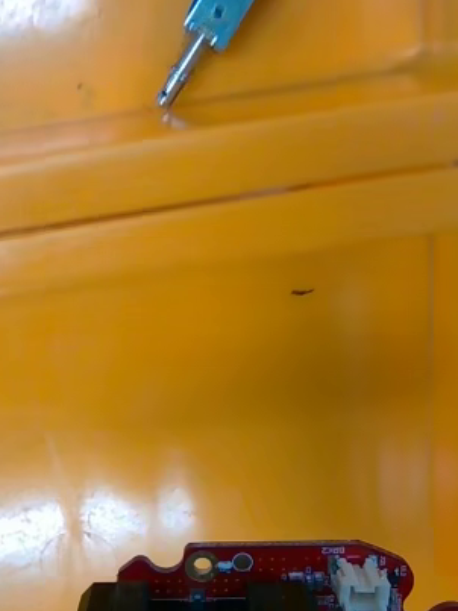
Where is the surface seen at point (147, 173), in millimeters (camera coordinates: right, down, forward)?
(-18, -29, 133)

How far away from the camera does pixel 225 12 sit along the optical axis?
0.551 feet

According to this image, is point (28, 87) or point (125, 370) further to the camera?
point (125, 370)

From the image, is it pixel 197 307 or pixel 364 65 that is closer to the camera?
pixel 364 65

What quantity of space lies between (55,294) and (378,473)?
147 millimetres

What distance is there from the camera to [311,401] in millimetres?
230

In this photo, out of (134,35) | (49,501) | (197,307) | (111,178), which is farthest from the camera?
(49,501)

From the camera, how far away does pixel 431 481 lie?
0.249 m

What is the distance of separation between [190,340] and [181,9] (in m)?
0.108

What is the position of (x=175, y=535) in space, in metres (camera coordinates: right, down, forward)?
(-0.023, 0.097, 0.246)

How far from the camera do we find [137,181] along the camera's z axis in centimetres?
13.3

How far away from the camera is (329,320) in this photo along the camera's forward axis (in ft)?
0.719

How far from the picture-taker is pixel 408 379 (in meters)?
0.231

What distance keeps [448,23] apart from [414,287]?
0.281 feet

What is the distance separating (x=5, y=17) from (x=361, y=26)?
10.7 cm

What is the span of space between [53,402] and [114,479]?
4.1 cm

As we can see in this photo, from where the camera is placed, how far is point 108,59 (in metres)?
0.180

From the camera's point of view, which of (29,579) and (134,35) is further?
(29,579)

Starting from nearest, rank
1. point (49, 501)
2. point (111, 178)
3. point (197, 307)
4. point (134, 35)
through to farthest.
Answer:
point (111, 178)
point (134, 35)
point (197, 307)
point (49, 501)

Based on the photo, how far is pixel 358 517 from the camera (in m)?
0.252

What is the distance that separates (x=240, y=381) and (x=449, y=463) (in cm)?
9.2

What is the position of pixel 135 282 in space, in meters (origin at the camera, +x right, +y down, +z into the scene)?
(-0.033, -0.008, 0.207)

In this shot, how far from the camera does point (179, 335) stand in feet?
0.707
